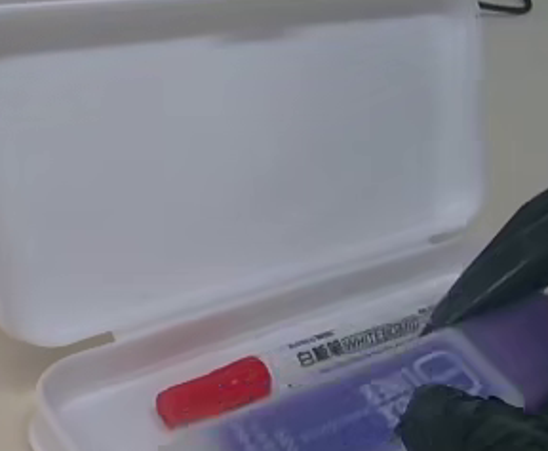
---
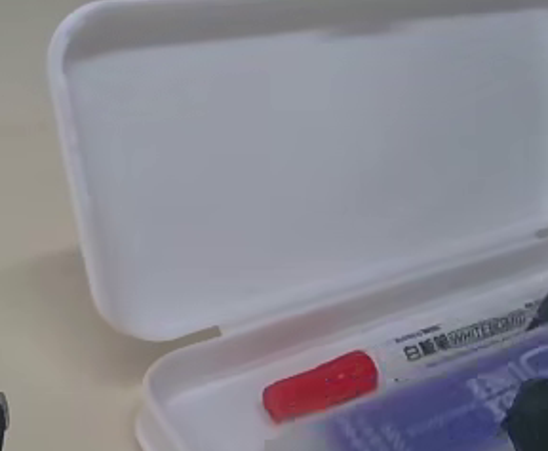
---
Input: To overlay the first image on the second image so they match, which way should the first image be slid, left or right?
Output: right
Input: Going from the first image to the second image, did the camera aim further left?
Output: yes
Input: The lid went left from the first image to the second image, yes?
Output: no
